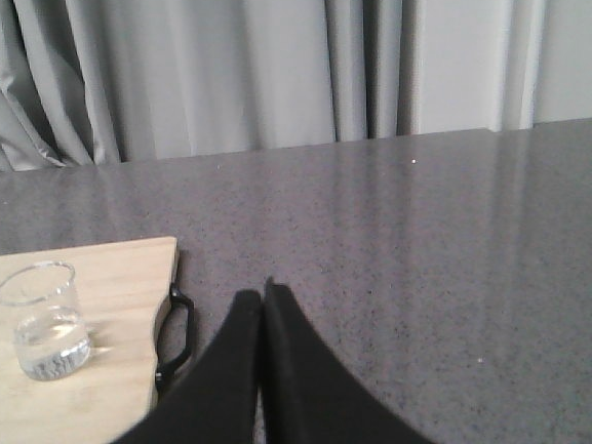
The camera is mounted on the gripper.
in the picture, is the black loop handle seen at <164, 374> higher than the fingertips No.
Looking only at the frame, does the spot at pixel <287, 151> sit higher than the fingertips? Yes.
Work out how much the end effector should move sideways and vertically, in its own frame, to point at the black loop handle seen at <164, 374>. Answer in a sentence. In the gripper's own frame, pointing the fingers straight at the black loop handle seen at <164, 374> calls for a shift of 6.5 centimetres to the left and 15.8 centimetres down.
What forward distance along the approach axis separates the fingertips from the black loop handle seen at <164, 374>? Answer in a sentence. In the pointing direction, the distance still to close between the jaws and the black loop handle seen at <164, 374> is 16.6 centimetres.
